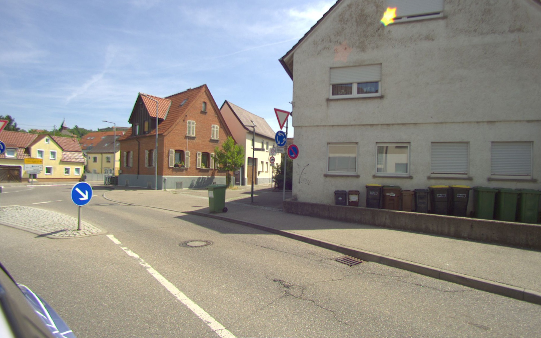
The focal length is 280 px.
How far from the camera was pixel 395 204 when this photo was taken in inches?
397

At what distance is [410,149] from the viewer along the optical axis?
34.9ft

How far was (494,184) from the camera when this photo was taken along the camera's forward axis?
971cm

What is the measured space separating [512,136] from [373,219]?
6.20m

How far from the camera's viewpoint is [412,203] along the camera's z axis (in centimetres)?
1000

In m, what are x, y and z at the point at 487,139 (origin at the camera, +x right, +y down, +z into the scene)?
(7.74, -0.98, 9.82)

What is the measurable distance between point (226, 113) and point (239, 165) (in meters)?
9.08

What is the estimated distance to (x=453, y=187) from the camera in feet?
32.4

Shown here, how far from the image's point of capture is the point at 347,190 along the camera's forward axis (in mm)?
11173

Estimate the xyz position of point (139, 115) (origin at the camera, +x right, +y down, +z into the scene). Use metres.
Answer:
(-12.39, -5.04, 27.56)

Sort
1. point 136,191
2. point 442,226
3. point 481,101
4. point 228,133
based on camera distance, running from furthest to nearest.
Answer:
point 228,133 > point 136,191 > point 481,101 > point 442,226

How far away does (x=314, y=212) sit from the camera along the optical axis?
30.5 feet

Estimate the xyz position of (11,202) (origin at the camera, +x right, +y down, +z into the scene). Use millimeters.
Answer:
(-13556, 1788, 14932)

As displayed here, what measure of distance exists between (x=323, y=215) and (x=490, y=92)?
721cm

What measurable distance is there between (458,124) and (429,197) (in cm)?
282

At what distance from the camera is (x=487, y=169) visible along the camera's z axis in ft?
32.1

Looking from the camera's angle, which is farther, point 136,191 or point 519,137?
point 136,191

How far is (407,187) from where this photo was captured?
34.6 ft

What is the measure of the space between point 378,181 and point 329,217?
3.20 m

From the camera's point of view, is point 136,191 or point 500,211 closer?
point 500,211

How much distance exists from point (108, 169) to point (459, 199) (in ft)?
193

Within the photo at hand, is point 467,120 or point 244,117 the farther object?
point 244,117

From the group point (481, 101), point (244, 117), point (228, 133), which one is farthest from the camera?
point (244, 117)
